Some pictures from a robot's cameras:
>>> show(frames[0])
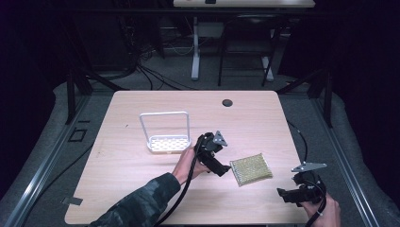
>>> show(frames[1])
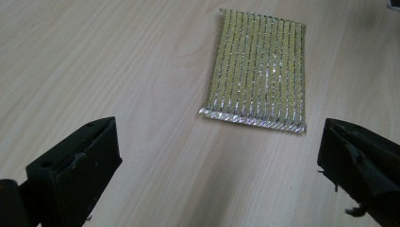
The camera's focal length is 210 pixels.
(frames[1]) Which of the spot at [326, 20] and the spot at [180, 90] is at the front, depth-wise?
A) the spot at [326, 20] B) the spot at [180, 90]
B) the spot at [180, 90]
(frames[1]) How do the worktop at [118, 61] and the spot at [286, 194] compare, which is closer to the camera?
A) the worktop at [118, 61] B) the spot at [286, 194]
B) the spot at [286, 194]
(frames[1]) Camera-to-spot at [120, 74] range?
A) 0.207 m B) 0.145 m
A) 0.207 m
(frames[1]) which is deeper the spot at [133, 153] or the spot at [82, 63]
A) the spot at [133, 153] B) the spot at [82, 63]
B) the spot at [82, 63]
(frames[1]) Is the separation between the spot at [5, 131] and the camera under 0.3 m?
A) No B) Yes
B) Yes
